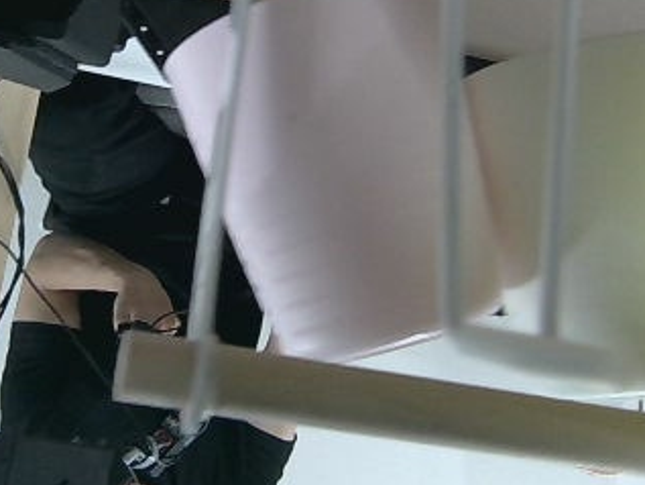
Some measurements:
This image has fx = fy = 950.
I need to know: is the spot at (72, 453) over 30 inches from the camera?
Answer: yes
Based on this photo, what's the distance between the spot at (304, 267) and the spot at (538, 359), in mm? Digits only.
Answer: 50
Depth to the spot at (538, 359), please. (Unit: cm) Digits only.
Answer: 19
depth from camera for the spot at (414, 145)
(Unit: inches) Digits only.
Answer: 8
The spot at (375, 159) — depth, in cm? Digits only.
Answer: 20
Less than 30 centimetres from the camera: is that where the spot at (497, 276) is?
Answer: yes
